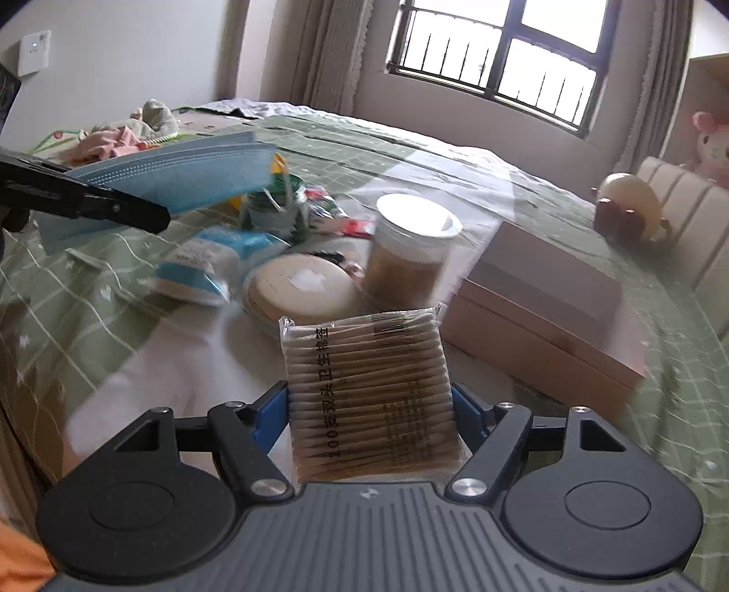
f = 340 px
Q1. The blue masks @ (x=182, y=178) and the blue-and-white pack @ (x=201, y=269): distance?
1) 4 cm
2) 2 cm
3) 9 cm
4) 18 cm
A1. 3

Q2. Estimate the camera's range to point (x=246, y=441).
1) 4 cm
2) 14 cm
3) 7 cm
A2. 3

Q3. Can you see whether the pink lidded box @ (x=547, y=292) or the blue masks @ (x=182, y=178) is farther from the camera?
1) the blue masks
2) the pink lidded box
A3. 2

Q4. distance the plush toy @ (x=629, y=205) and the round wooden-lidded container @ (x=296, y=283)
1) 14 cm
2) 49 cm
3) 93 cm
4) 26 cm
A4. 3

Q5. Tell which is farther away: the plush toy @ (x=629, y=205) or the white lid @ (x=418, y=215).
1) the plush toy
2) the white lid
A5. 1

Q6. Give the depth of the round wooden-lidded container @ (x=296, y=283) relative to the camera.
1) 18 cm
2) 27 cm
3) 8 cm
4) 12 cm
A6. 2

